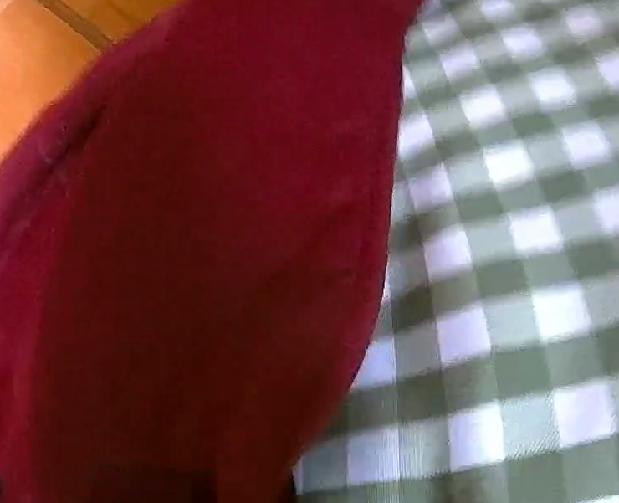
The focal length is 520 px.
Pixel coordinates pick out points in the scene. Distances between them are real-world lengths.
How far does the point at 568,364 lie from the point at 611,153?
8.1cm

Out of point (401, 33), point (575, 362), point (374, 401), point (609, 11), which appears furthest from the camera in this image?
point (401, 33)

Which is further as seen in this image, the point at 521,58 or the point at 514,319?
the point at 521,58

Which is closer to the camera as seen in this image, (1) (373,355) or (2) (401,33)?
(1) (373,355)

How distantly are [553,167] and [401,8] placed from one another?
5.28 inches

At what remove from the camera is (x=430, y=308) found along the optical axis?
0.538 feet

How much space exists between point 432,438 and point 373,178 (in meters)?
0.10

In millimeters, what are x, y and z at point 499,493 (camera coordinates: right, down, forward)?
(54, 62, 123)

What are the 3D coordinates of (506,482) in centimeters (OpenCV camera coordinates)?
(5.5, 5.9, 12.4)

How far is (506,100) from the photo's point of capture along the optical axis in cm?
19.6

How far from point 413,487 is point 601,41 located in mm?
197

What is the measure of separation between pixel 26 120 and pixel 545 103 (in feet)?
1.63

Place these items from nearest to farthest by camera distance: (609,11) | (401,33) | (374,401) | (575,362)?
(575,362), (374,401), (609,11), (401,33)

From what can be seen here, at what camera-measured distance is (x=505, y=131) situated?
18.8 cm

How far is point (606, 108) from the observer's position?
17.1 cm

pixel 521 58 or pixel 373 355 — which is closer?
pixel 373 355

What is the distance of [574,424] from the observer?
123 mm

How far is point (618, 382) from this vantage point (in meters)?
0.12

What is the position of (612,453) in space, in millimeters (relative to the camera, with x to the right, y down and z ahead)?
(83, 48, 113)

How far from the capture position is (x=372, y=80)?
8.77 inches

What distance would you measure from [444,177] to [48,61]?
41.7 cm

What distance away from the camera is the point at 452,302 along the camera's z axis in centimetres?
16.2

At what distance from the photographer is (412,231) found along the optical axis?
0.602ft
